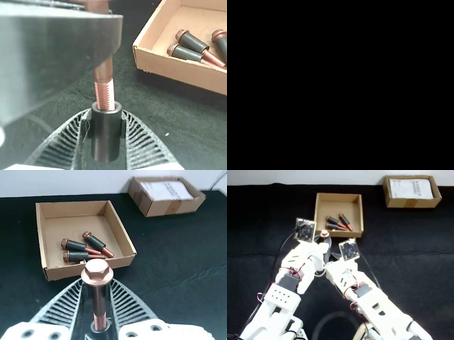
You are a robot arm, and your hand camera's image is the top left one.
Which one is deeper in the image, the point at x=203, y=132 or the black sleeve at x=106, y=131?
The point at x=203, y=132

Estimate the distance that separates the point at x=33, y=122 and the black sleeve at x=106, y=131. Give it in m.
0.169 metres

Depth reading at the point at x=106, y=69 in m?
0.104 metres

At what distance from the camera does the point at x=33, y=122 appear in m?
0.251 metres

I want to know how far the point at x=165, y=30 is from the camera. Give it in m.
0.298 metres

How far is the point at x=157, y=56 from where the picture was taken in m?
0.219 metres

